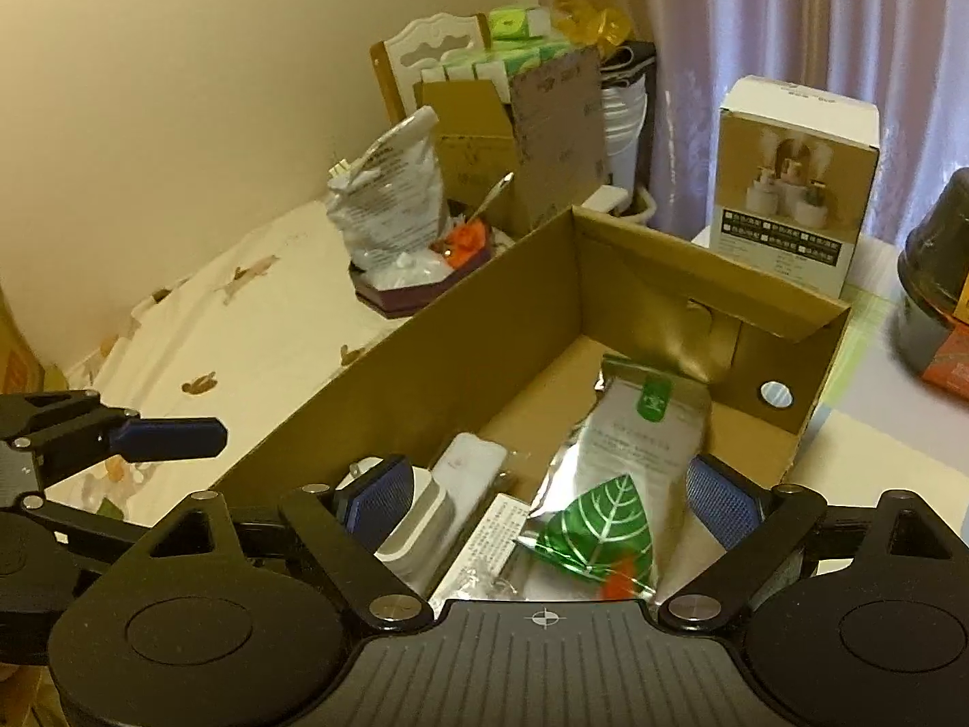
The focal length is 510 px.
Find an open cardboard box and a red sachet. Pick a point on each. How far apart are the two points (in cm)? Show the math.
Open cardboard box: at (492, 317), depth ≈ 33.9 cm
Red sachet: at (624, 580), depth ≈ 24.5 cm
Difference in the image plane ≈ 16.0 cm
Depth difference = 33.9 - 24.5 = 9.4 cm
Distance = sqrt(difference in the image plane^2 + depth difference^2) = sqrt(16.0^2 + 9.4^2) = 18.6 cm
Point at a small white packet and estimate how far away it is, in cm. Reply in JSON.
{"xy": [468, 457], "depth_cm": 31.3}
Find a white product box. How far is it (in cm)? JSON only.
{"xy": [795, 181], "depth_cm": 35.2}
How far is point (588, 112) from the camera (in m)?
1.17
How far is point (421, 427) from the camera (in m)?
0.33
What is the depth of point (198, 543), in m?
0.07
